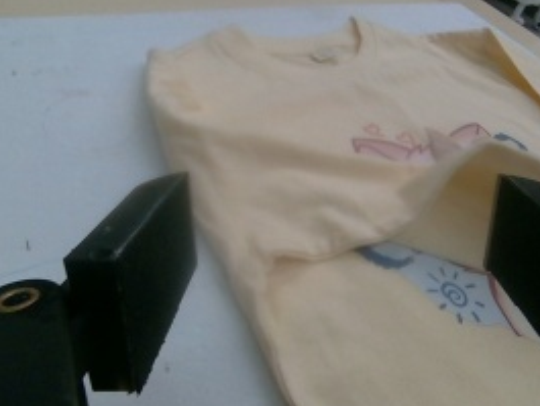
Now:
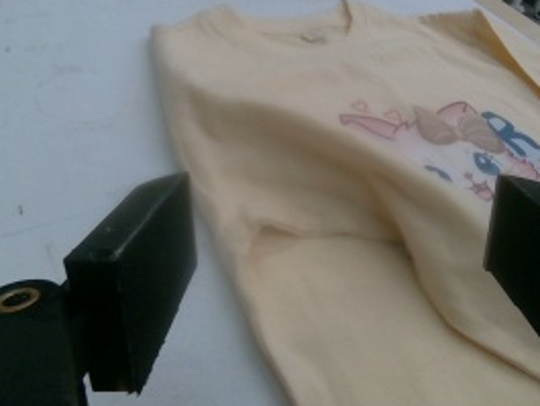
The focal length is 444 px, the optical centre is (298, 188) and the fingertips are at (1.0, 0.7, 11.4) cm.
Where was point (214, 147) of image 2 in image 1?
[223, 175]
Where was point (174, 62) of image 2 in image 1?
[182, 85]
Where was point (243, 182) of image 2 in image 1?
[252, 211]
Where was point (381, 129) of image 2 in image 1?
[395, 153]
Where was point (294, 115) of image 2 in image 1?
[309, 143]
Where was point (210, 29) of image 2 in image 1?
[220, 50]
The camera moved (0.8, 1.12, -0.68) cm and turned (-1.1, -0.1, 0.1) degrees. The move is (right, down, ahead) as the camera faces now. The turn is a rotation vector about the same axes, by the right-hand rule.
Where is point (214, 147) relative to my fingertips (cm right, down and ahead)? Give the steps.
Same point in image 1: (223, 175)
Lens distortion: small
Without the rotation = (223, 175) rotated by (1.1, 0.1, -0.1) degrees = (224, 167)
Shift in y = 167 - 147 = 20 px
Pixels from centre = 167 - 188 = -21 px
Depth = (focal length × move down - pixels from centre × move ahead) / shift = (444 × 1.12 - (-21) × (-0.68)) / 20 = (497.28 - 14.28) / 20 = 483 / 20 = 24.1 cm
Right of the camera = (x - centre x) × depth / focal length = (214 - 298) × 24.1 / 444 = -4.6 cm
Down from the camera = (y - centre y) × depth / focal length = (147 - 188) × 24.1 / 444 = -2.2 cm
From the fingertips = (right, down, depth) - fingertips = (-4.6, -2.2, 24.1) - (1.0, 0.7, 11.4) = (-5.6, -2.9, 12.7) cm
Between the fingers? no
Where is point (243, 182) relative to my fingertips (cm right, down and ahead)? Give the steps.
Same point in image 1: (252, 211)
Lens distortion: small
Without the rotation = (252, 211) rotated by (1.1, 0.1, -0.1) degrees = (253, 203)
Shift in y = 203 - 182 = 21 px
Pixels from centre = 203 - 188 = 15 px
Depth = (focal length × move down - pixels from centre × move ahead) / shift = (444 × 1.12 - 15 × (-0.68)) / 21 = (497.28 - (-10.2)) / 21 = 507.48 / 21 = 24.2 cm
Right of the camera = (x - centre x) × depth / focal length = (243 - 298) × 24.2 / 444 = -3.0 cm
Down from the camera = (y - centre y) × depth / focal length = (182 - 188) × 24.2 / 444 = -0.3 cm
From the fingertips = (right, down, depth) - fingertips = (-3.0, -0.3, 24.2) - (1.0, 0.7, 11.4) = (-4.0, -1.0, 12.8) cm
Between the fingers? no
